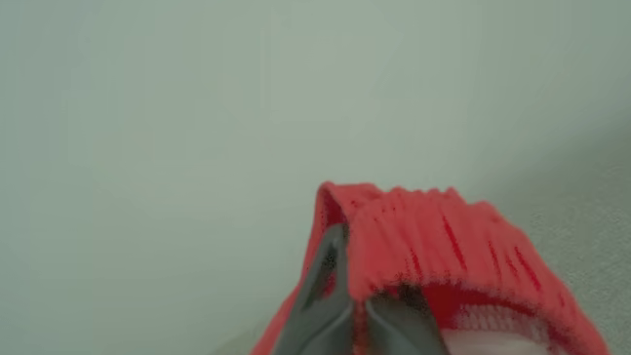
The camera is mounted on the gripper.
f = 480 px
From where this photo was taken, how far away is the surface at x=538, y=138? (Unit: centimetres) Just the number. 53.4
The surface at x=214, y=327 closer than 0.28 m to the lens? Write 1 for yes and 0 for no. 0
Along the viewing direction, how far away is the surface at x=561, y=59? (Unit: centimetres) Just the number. 49.8
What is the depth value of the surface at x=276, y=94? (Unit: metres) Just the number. 0.440
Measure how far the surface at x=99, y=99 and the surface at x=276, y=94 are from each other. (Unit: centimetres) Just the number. 14.4
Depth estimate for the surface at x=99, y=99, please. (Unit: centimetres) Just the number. 39.1
